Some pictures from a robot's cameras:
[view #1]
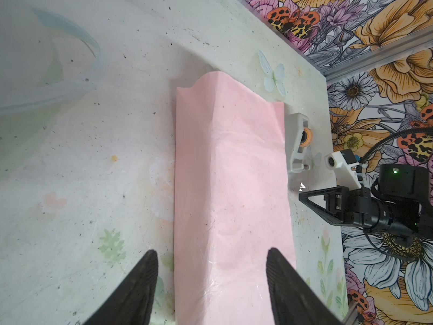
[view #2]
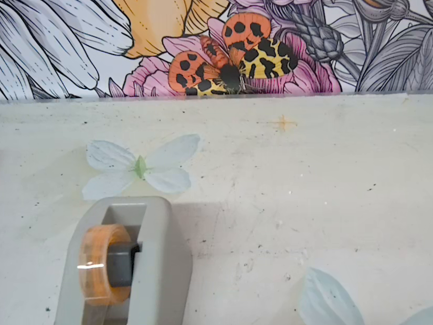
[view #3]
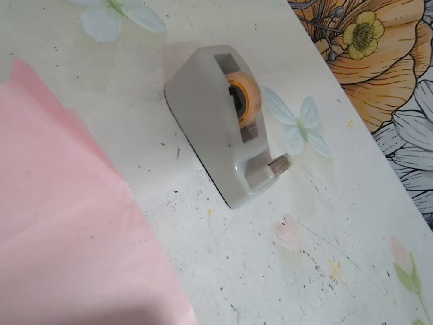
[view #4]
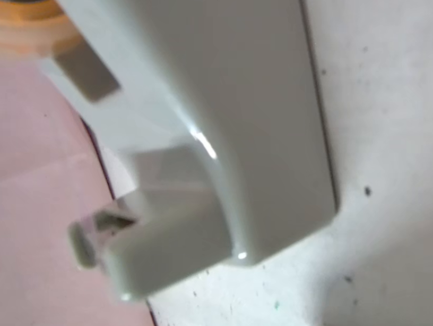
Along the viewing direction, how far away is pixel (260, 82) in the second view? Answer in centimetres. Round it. Approximately 45 cm.
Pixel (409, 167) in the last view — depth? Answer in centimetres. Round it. The depth is 6 cm.
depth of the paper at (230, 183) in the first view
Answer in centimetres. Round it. Close to 19 cm.
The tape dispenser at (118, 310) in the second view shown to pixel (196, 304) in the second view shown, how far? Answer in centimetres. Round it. Just about 5 cm.
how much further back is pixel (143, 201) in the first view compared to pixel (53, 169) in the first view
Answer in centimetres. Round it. That's about 5 cm.
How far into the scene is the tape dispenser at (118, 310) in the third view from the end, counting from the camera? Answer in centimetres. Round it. 18 cm, roughly.
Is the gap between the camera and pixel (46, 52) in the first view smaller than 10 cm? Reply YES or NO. NO
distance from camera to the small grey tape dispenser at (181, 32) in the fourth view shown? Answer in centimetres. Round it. About 6 cm from the camera.
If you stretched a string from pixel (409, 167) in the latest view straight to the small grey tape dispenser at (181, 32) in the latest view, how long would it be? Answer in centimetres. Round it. It's about 4 cm.
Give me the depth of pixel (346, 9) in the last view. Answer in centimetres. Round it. About 6 cm.
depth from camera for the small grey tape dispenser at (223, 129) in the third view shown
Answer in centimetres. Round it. The depth is 22 cm.
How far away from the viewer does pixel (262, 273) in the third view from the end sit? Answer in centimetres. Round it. 23 cm or so.
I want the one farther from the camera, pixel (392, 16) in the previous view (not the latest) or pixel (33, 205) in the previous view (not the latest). Pixel (392, 16) in the previous view (not the latest) is deeper.
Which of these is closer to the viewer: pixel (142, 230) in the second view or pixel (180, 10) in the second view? I'd say pixel (142, 230) in the second view.
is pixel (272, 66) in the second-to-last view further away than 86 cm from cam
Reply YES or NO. NO
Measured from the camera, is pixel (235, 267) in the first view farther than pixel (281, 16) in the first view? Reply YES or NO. NO
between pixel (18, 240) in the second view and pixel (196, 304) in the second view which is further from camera Pixel (18, 240) in the second view is deeper.
